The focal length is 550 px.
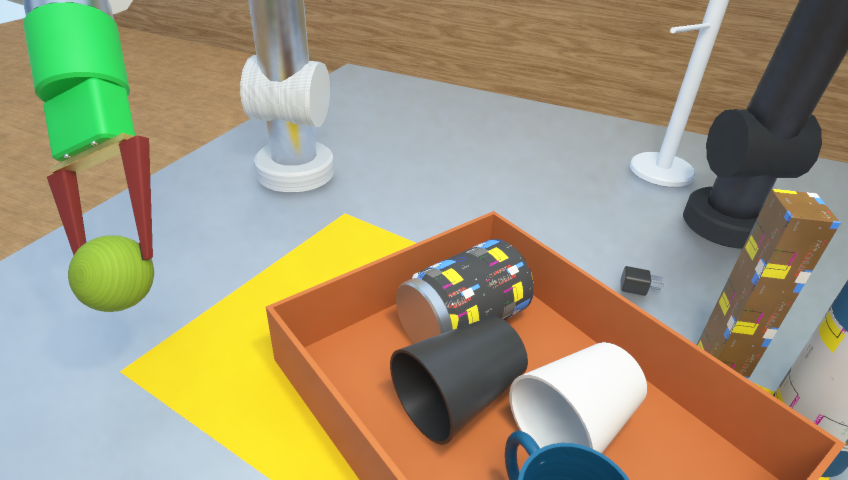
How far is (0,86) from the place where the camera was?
316.0cm

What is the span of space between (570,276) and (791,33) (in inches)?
15.08

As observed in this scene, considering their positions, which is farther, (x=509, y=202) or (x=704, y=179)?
(x=704, y=179)

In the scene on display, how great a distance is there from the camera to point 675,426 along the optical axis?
526 mm

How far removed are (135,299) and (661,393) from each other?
0.502 meters

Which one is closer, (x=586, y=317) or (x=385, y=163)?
(x=586, y=317)

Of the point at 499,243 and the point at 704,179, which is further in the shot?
the point at 704,179

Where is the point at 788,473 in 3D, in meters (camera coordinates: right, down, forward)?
(0.313, 0.201, 0.477)

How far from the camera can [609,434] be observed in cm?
44.8

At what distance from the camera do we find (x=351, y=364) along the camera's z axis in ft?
1.868

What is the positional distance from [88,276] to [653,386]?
20.91 inches

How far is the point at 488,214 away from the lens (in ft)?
2.219

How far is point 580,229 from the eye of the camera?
2.603ft

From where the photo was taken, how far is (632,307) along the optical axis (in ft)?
1.814

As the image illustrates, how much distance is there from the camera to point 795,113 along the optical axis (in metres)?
0.671

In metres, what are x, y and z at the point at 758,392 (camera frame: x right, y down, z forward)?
(0.286, 0.130, 0.474)

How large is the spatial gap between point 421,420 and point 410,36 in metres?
3.073

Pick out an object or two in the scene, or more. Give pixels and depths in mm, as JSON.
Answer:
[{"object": "charger", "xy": [639, 281], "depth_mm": 669}, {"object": "box", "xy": [768, 277], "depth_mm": 476}]
